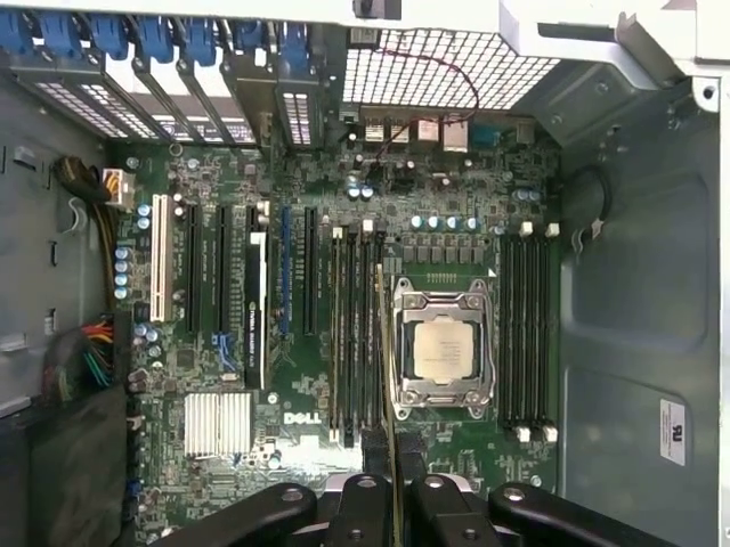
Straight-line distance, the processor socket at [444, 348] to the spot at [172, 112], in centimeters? They're about 23.3cm apart.
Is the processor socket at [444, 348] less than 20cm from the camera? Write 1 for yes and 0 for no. 0
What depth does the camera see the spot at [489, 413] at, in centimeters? 33.4cm, roughly.
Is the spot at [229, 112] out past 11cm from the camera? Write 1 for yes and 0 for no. 1
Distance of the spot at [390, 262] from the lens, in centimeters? Its depth is about 32.9cm.
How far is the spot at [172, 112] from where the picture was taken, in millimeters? 260mm, roughly.
